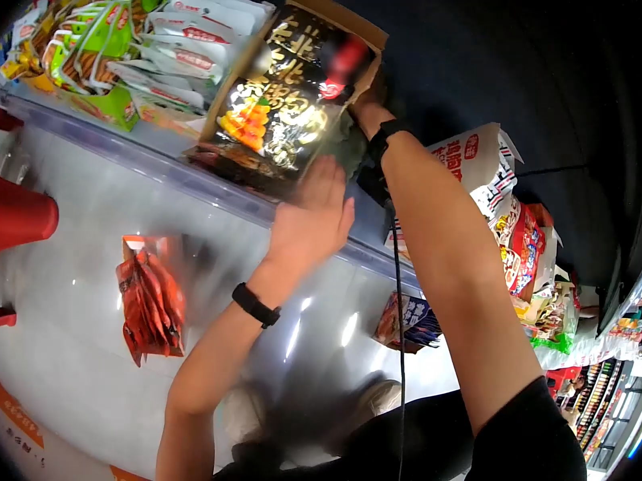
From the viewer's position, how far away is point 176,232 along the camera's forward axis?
416 mm

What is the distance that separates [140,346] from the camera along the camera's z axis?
24.8 cm

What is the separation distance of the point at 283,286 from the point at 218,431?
402mm

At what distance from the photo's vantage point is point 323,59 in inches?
8.29

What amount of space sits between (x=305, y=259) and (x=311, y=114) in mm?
167

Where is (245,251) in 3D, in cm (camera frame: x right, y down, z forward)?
(-13.9, 2.1, 44.1)

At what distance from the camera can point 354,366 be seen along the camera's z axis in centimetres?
54.7

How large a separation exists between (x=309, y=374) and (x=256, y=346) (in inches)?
5.63

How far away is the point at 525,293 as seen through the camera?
436 mm

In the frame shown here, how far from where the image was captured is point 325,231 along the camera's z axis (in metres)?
0.299

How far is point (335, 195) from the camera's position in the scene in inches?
12.13

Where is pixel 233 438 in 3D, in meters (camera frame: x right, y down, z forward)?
(-0.185, 0.423, 0.375)

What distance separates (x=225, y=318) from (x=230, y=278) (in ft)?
0.585

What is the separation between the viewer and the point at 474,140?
285mm

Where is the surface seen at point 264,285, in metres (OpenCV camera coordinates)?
(-0.067, 0.054, 0.287)

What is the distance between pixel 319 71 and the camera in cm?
21.2

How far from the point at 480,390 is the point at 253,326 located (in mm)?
249
